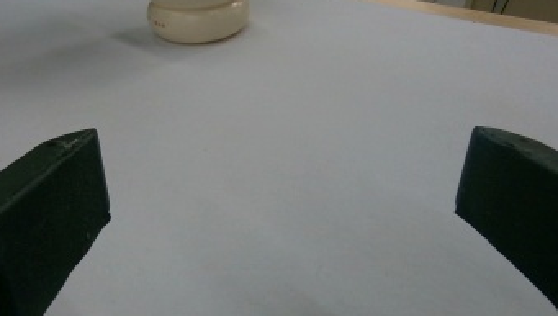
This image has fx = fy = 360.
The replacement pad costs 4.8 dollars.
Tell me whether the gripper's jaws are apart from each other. Yes, they're apart.
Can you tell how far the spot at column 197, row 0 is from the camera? The depth is 30.4 centimeters.
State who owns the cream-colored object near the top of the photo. Can't tell from the photo.
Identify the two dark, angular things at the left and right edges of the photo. They are the jaws of the gripper.
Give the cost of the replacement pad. The replacement pad costs 4.8 dollars.
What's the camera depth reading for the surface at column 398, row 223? Maybe 17.2 centimeters.
